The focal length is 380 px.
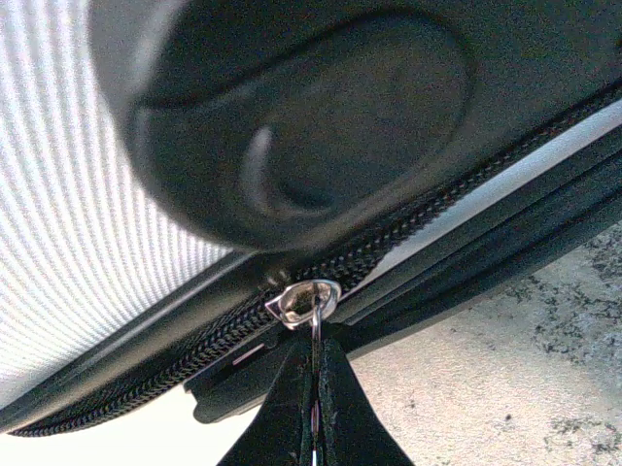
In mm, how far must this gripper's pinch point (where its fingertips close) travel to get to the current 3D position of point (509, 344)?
99

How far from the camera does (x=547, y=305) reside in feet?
0.499

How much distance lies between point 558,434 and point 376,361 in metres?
0.072

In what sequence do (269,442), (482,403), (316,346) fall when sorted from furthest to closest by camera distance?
(482,403)
(316,346)
(269,442)

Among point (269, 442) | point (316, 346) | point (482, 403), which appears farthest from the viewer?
point (482, 403)

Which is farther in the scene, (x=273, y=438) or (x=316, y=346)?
(x=316, y=346)

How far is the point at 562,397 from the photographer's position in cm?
14.3

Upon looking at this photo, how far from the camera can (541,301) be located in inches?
6.03

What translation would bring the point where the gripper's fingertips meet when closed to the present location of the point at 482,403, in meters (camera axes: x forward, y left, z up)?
(0.056, -0.067, -0.037)

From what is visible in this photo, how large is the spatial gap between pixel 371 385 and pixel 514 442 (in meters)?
0.058

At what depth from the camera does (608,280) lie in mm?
147

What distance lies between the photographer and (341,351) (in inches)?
3.32

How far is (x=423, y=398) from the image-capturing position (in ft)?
0.526

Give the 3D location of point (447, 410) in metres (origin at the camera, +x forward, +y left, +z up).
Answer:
(0.156, -0.056, -0.074)

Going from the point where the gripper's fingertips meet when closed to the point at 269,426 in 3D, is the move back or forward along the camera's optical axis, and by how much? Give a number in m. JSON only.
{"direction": "back", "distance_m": 0.038}

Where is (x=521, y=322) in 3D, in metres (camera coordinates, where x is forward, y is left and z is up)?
(0.154, -0.086, -0.038)

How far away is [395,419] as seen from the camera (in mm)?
162

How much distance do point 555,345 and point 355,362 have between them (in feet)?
0.268

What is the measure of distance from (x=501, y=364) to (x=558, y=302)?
3.4cm

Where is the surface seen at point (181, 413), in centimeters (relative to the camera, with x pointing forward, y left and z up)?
(20.1, 6.9, -9.7)

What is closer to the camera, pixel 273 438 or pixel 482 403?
pixel 273 438

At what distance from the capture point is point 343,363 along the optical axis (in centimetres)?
7.9

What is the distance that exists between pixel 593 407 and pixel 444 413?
0.053 meters

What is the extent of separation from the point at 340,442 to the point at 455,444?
0.410ft

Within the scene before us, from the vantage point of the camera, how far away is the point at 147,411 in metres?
0.210
